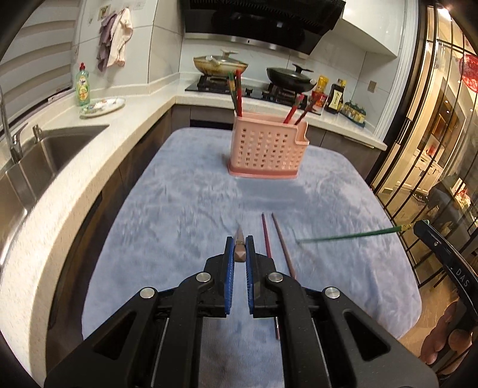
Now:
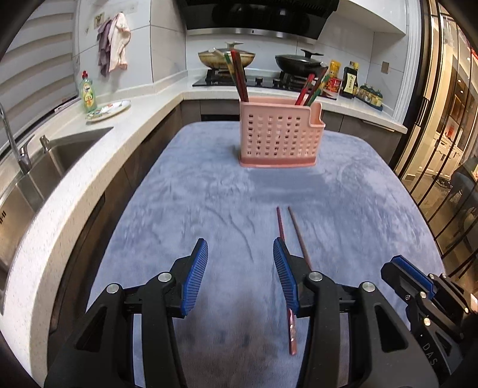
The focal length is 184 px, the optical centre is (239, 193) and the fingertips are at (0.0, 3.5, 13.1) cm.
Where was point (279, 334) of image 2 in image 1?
[266, 322]
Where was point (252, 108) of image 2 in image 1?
[246, 123]
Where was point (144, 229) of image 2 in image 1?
[142, 228]
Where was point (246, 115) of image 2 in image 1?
[239, 129]
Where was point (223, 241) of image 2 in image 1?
[216, 240]
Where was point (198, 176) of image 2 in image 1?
[191, 181]
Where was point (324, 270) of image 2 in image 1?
[302, 268]
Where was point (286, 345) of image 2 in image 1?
[273, 331]
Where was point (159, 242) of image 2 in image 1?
[157, 240]
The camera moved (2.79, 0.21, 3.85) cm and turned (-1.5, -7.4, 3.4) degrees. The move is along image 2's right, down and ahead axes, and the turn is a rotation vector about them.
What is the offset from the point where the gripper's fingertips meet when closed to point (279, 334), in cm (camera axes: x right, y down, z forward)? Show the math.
Same point in image 1: (266, 322)
Lens distortion: too large to triangulate
Depth by eye ≈ 16.8 cm
Right of the camera ≈ 4.8 cm
Down from the camera ≈ 16.9 cm
From the fingertips = (right, down, depth) - fingertips = (4.8, 16.9, 16.8) - (0.0, 3.5, 13.1) = (4.8, 13.4, 3.7) cm
Between the fingers? no
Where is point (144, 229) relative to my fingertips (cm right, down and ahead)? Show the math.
Same point in image 1: (142, 228)
Lens distortion: large, but it has little effect on this depth
Corrected for the turn = (142, 228) rotated by (1.5, 7.4, -3.4) degrees = (173, 226)
Parallax in x = 173 - 144 = 29 px
Pixels from centre = 173 - 239 = -66 px
Depth = (focal length · move right - pixels from centre · move ahead) / parallax = (184 · 2.79 - (-66) · 3.85) / 29 = (513.36 - (-254.1)) / 29 = 767.46 / 29 = 26.5 cm
Right of the camera ≈ -15.4 cm
Down from the camera ≈ 5.9 cm
From the fingertips = (right, down, depth) - fingertips = (-15.4, 5.9, 26.5) - (0.0, 3.5, 13.1) = (-15.4, 2.4, 13.4) cm
Between the fingers? no
